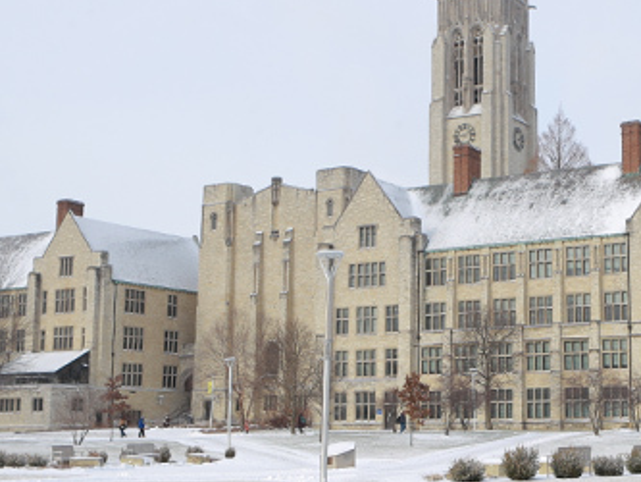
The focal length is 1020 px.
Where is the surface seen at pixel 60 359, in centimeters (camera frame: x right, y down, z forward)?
(-1938, 901, 8011)

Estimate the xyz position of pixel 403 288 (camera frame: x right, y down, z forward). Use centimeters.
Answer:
(557, 316, 6862)

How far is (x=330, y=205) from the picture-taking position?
246ft

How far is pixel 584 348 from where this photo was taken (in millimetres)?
60533

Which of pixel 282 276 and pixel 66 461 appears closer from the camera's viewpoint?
pixel 66 461

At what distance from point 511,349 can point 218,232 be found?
91.9 ft

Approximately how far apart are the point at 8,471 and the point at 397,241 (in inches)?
1699

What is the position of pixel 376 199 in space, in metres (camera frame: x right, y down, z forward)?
(3.91, -2.86, 71.24)

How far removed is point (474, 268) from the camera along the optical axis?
66.3 metres

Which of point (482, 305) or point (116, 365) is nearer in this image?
point (482, 305)

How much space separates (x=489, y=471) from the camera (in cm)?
2562

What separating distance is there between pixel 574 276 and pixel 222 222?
99.4ft

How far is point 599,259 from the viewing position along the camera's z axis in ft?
200

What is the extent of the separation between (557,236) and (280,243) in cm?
2265

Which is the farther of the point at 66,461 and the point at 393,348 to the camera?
the point at 393,348

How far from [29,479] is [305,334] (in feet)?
147

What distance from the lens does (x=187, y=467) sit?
30445 millimetres

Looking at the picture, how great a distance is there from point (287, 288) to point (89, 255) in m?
17.2

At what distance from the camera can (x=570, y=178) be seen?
66.2 metres

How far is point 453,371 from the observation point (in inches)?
2387

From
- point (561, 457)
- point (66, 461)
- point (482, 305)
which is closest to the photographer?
point (561, 457)

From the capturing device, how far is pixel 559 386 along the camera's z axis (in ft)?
199

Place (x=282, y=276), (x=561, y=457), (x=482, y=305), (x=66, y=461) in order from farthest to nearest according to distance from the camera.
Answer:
(x=282, y=276) > (x=482, y=305) > (x=66, y=461) > (x=561, y=457)
